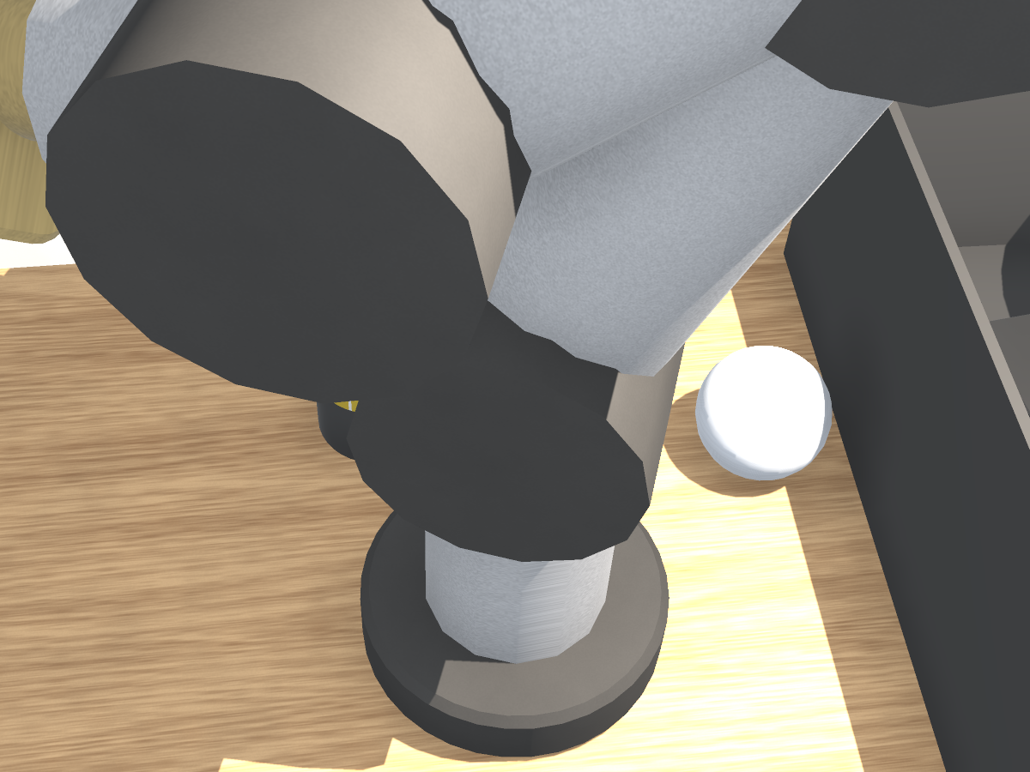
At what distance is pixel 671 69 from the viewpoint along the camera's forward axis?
1.116 feet

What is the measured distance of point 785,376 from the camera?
69.9cm

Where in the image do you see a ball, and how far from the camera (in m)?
[763,413], 0.694 m

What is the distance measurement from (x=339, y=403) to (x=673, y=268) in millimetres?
308

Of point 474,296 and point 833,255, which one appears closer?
point 474,296

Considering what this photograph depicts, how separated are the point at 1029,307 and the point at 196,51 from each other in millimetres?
632

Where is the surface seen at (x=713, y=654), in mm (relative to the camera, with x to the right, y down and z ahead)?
(92, 124, 678)

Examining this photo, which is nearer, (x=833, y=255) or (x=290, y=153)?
(x=290, y=153)

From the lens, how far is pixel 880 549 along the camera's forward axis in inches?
28.07

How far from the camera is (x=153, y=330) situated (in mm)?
368

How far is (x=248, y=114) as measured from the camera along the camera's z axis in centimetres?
30.5

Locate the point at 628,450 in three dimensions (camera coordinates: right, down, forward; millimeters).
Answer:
(37, 21, 473)

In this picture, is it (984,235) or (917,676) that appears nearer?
(917,676)

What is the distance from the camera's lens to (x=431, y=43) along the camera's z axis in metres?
0.319

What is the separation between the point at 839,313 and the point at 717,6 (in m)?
0.444

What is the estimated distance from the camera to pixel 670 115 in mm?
393

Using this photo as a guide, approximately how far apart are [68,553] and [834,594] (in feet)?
1.197

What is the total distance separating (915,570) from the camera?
0.668 metres
